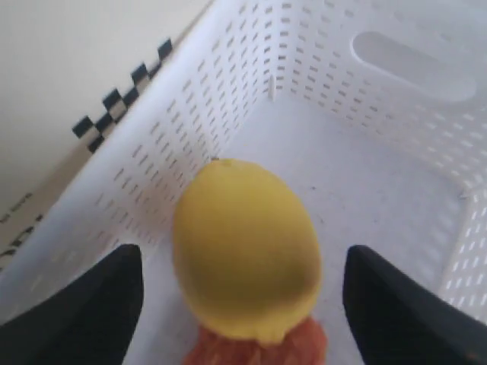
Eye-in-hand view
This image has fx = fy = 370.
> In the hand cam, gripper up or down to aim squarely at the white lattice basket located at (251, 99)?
up
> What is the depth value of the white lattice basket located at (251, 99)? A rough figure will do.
~21 cm
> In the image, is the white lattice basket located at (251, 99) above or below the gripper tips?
above
